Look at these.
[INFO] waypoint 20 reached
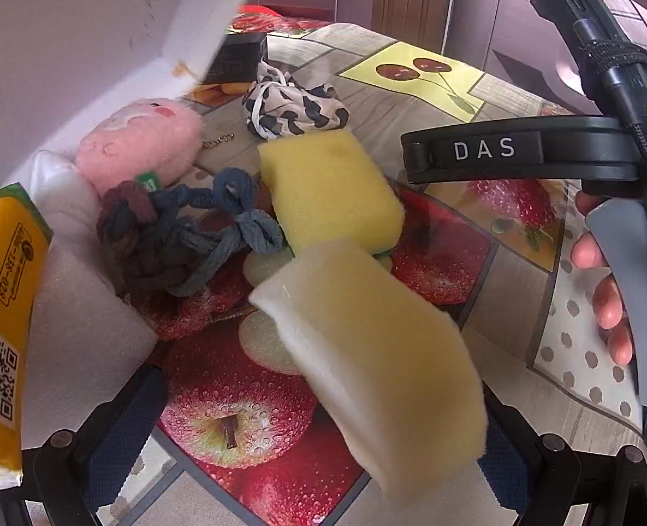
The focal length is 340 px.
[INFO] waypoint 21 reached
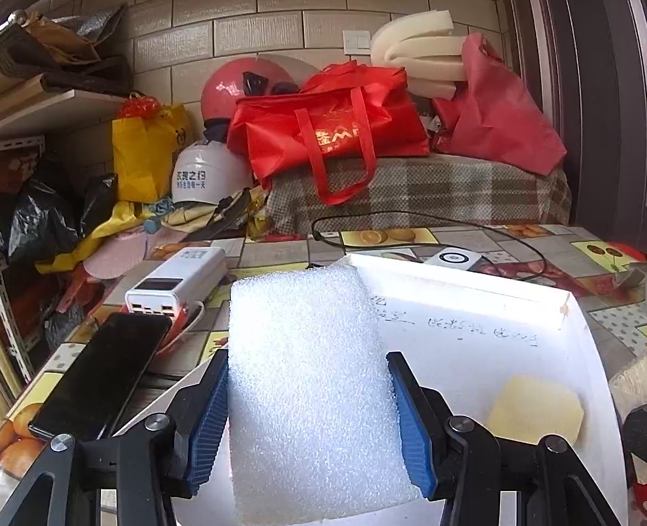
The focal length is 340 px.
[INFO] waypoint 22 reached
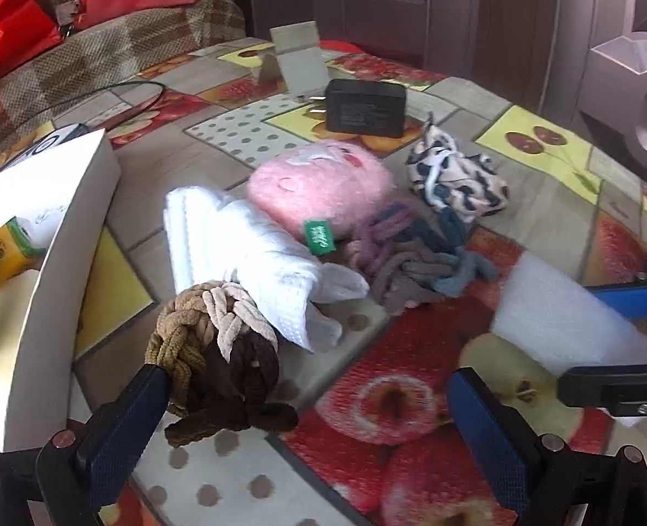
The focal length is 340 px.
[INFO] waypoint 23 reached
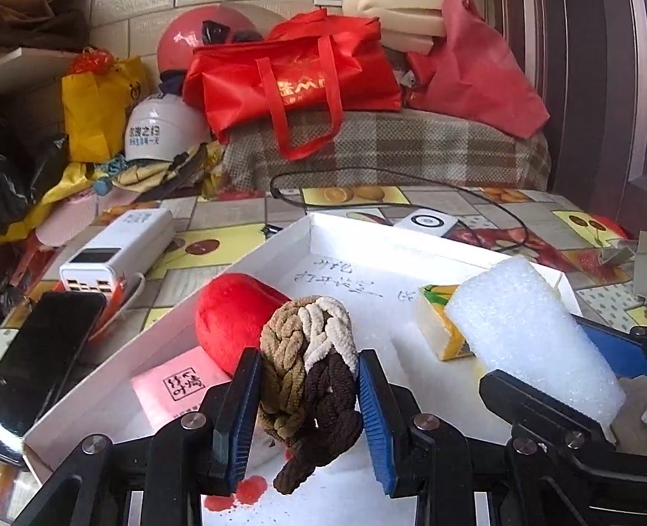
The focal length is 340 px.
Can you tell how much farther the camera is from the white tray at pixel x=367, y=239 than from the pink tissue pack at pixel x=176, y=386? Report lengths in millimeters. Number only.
155
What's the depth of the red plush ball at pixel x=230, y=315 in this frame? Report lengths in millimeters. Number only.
152
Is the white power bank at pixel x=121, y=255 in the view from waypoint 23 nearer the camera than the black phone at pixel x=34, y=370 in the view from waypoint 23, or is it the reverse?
black phone
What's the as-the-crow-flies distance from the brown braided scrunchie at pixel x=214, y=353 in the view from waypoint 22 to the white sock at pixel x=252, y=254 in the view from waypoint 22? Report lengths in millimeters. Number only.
39
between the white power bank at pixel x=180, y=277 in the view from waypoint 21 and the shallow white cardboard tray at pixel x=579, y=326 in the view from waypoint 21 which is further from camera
white power bank
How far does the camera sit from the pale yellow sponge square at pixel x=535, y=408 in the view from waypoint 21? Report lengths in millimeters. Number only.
163
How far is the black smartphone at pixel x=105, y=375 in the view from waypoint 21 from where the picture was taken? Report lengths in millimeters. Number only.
206
